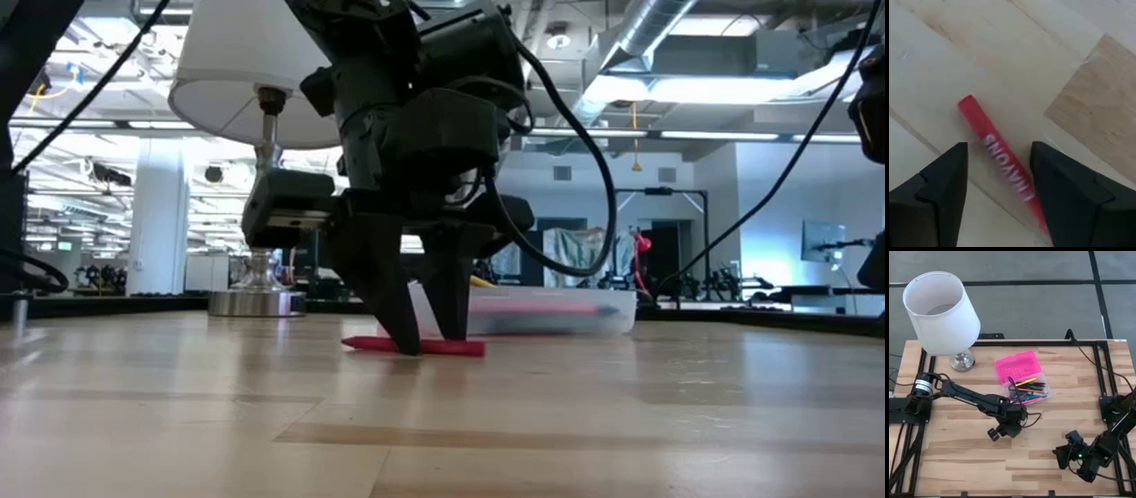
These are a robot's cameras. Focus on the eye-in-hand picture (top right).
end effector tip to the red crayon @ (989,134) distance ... 0.013m
